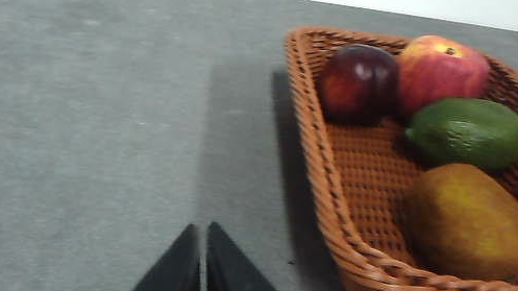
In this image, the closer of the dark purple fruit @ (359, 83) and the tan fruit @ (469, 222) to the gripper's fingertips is the tan fruit.
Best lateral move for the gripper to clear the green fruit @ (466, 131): left.
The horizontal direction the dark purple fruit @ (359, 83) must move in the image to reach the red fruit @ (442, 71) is right.
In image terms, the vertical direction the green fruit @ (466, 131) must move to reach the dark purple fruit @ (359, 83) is up.
